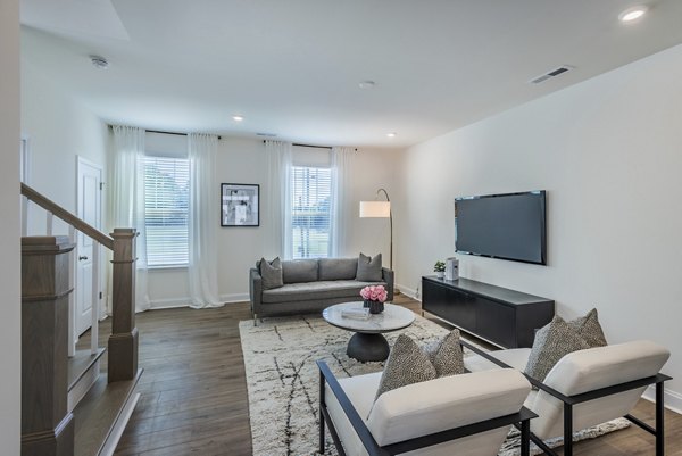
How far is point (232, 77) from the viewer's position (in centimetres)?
308

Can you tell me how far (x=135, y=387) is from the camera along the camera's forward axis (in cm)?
265

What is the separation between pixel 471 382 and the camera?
133cm

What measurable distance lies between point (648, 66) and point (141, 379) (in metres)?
5.05

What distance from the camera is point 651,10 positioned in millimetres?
2031

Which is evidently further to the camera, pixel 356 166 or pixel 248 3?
pixel 356 166

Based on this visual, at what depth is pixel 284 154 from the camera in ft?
18.5

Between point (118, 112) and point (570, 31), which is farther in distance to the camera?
point (118, 112)

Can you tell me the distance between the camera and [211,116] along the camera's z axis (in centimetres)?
427

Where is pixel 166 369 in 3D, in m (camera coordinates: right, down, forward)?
(-1.68, 1.36, 3.12)

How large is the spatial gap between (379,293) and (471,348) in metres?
1.29

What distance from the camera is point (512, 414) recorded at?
141 centimetres

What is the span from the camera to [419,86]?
3250 millimetres

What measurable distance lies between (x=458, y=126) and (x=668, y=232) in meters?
2.78

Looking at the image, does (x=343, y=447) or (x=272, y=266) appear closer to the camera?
(x=343, y=447)

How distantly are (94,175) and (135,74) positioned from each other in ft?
6.75

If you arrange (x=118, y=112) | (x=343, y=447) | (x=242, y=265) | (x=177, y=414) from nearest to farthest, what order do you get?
(x=343, y=447)
(x=177, y=414)
(x=118, y=112)
(x=242, y=265)

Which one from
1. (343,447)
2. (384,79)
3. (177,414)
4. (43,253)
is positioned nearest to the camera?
(43,253)

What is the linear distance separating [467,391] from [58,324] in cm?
170

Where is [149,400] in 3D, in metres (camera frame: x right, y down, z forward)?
(-1.52, 1.37, 2.58)

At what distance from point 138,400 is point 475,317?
133 inches

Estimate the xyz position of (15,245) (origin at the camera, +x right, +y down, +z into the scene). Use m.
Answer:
(-1.12, 0.06, 1.11)

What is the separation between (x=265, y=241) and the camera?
5.63m
